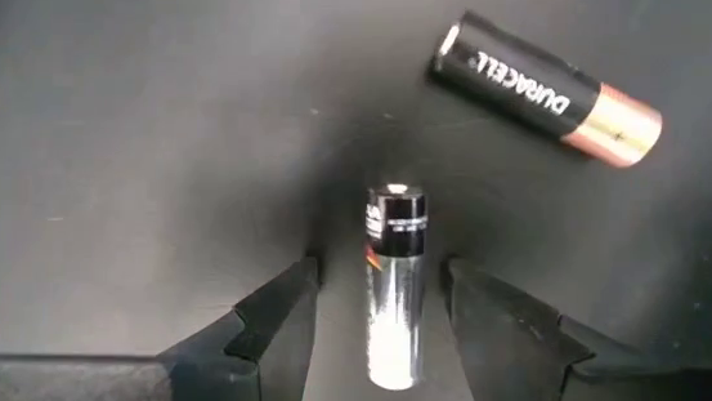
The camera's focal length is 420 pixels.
[request] Checking: how far is the surface at (646, 192) from my camera right now?
[a] 60mm [b] 105mm [c] 182mm
[reply] b
[request] distance from camera to the surface at (328, 277)?
[a] 75mm [b] 36mm [c] 108mm [d] 52mm
[reply] c
[request] What's the distance from my viewpoint to the surface at (72, 163)?
[a] 100mm [b] 52mm
[reply] a
[request] distance camera the surface at (241, 151)
[a] 142mm [b] 100mm
[reply] b
[request] What depth does the camera see the surface at (543, 74) at?
[a] 86mm [b] 47mm
[reply] a
